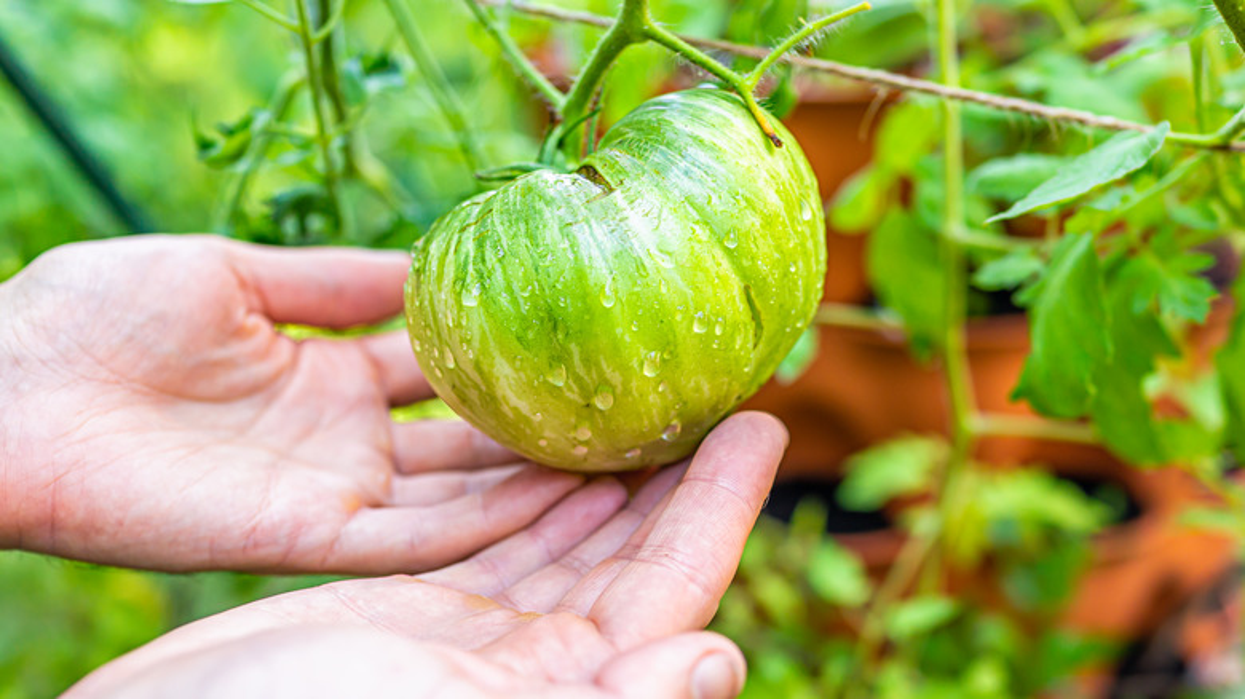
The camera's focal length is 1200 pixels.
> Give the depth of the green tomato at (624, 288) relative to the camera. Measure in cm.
The green tomato at (624, 288) sits about 27.2 centimeters away.
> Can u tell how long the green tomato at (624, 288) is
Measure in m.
0.101 meters or so.
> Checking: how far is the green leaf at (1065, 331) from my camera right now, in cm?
31.0 centimeters.
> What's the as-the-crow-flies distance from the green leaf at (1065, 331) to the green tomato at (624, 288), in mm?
Around 121 millimeters, point to point.
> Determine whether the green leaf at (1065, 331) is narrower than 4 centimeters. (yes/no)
yes
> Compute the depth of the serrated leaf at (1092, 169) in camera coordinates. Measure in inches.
About 10.9 inches.
